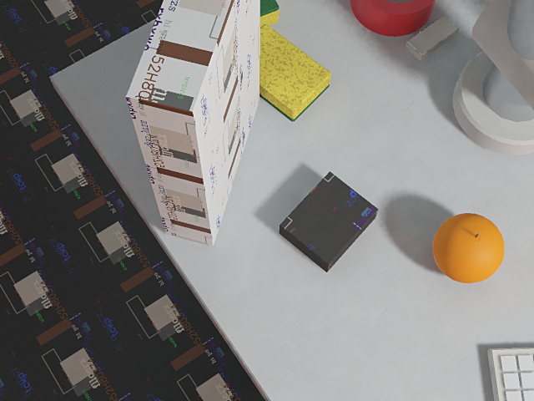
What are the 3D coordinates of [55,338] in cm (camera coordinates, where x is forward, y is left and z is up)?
(161.1, 41.5, -27.1)

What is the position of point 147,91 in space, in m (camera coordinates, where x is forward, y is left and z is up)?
(0.669, 0.098, 0.089)

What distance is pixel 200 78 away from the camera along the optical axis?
2.212 feet

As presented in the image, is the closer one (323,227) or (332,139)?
(323,227)

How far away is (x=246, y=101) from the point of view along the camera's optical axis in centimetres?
93.0

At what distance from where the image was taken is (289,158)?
1003 millimetres

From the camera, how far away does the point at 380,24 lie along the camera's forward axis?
105.5 cm

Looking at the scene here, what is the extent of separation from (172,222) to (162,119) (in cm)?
24.9

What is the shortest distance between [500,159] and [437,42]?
0.174 m

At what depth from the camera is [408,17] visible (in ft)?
3.399

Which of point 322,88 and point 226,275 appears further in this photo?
point 322,88

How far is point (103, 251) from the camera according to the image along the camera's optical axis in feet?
5.519

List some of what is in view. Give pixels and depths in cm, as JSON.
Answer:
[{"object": "box", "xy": [196, 108], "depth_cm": 67.0}, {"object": "block", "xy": [431, 38], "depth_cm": 105.6}]

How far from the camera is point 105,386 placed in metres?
1.576

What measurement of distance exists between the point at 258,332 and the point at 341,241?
139mm

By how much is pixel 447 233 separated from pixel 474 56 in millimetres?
257

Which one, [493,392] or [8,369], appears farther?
[8,369]

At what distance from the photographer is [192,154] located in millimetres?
736
